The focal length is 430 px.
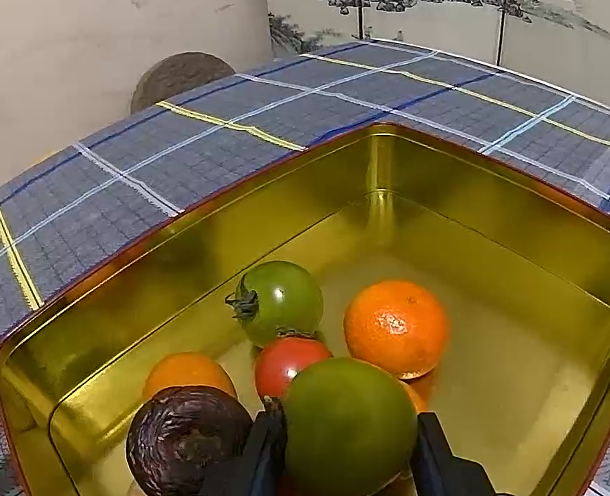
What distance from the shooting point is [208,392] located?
0.119 meters

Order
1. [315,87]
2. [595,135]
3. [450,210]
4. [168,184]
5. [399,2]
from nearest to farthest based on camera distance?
[450,210], [168,184], [595,135], [315,87], [399,2]

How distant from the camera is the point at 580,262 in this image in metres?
0.183

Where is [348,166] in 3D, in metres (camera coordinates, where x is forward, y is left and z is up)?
(0.241, -0.024, 0.046)

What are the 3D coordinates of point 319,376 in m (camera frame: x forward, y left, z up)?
(0.103, -0.003, -0.032)

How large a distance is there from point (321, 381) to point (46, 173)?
0.399 m

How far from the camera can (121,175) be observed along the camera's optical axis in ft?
1.109

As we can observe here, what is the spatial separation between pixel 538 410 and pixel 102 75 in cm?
162.7

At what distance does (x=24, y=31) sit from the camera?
3.552 ft

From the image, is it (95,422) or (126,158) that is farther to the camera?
(126,158)

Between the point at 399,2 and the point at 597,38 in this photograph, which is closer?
the point at 597,38

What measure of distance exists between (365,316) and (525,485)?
3.45 inches

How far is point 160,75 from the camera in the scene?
143.8 centimetres

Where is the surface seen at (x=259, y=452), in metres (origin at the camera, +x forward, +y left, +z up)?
(0.089, 0.011, -0.046)

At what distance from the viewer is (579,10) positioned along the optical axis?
679 mm

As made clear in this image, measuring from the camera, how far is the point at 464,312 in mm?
189

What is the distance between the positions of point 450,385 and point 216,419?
0.320ft

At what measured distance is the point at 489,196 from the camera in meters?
0.210

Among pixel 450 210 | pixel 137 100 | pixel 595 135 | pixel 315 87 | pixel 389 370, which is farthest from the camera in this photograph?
pixel 137 100

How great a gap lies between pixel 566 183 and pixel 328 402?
0.271 meters

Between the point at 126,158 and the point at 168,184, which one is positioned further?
the point at 126,158

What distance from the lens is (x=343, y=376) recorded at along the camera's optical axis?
0.333 feet

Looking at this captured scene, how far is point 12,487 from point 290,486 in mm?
138
